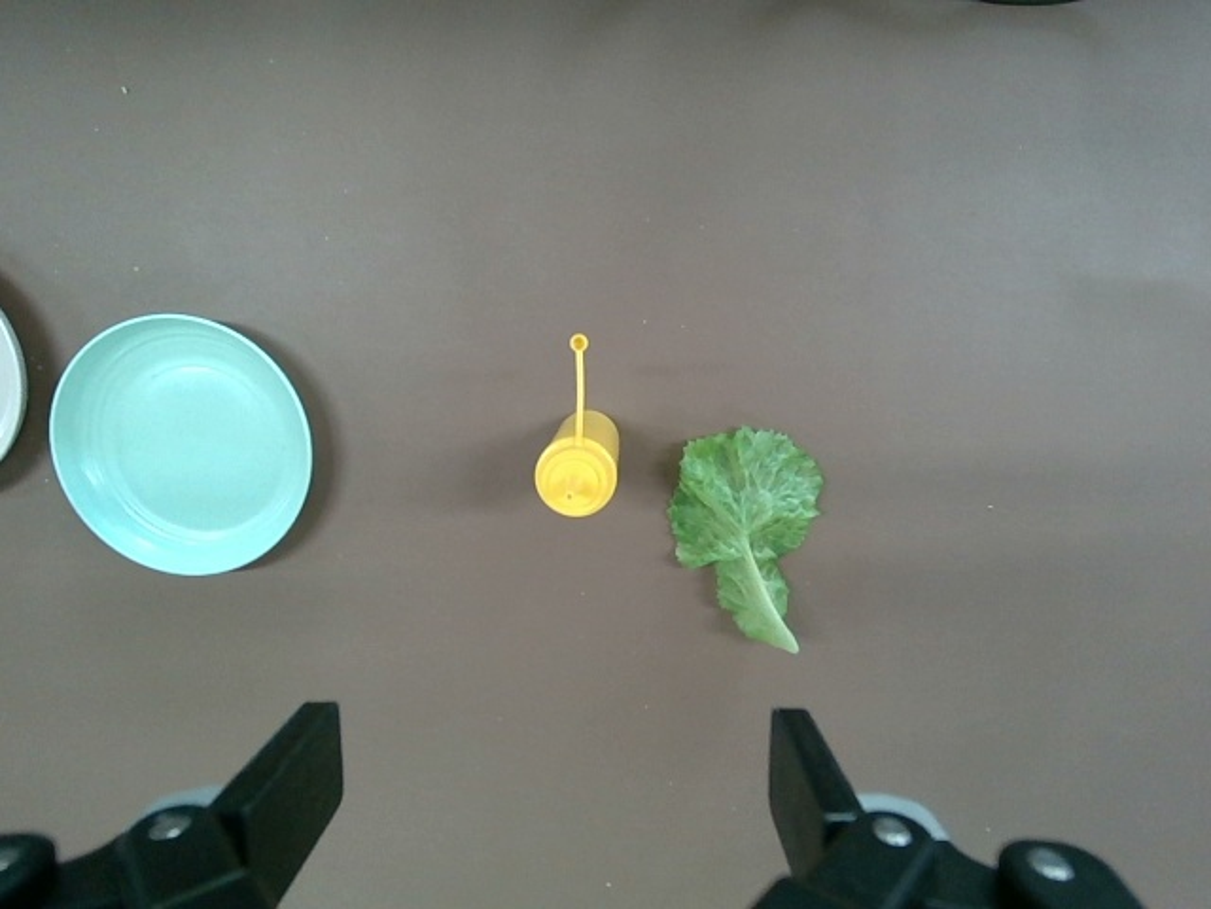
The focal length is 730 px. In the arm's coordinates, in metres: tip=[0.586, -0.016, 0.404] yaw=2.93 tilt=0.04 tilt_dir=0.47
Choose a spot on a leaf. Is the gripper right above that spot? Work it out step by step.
Leaf: at (742, 510)
Spot straight below the gripper: (600, 499)
Offset right in the image: about 0.102 m
Offset up in the image: about -0.035 m
Image right, in the arm's axes = (cos(yaw), sin(yaw)) = (cos(2.93), sin(2.93)) = (-0.978, 0.210)
Image up, in the arm's axes = (-sin(yaw), cos(yaw)) = (-0.210, -0.978)
Move = offset right * image right + offset up * image up = 0.102 * (-0.978, 0.210) + (-0.035) * (-0.210, -0.978) = (-0.092, 0.056) m
Goal = tip + move = (0.586, -0.016) + (-0.092, 0.056) = (0.494, 0.040) m
Distance to move = sqrt((-0.092)^2 + 0.056^2) = 0.108 m
Lined up (within 0.02 m)? 0.108 >= 0.02, so no
